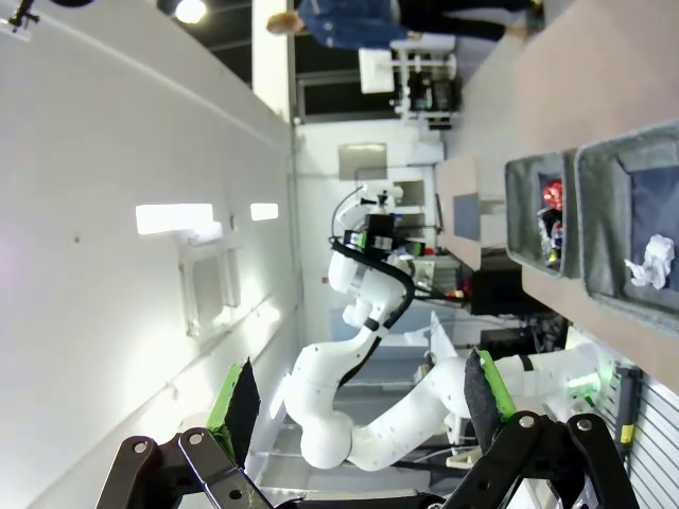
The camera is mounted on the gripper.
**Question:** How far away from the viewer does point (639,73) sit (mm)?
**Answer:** 374 millimeters

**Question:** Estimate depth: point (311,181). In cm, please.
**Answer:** 650.5 centimeters

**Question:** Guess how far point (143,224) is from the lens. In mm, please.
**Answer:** 2277 millimeters

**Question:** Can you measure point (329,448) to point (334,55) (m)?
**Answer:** 6.619 meters

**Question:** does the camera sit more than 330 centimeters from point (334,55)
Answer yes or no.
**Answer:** yes

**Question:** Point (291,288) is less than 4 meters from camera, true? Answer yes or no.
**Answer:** no

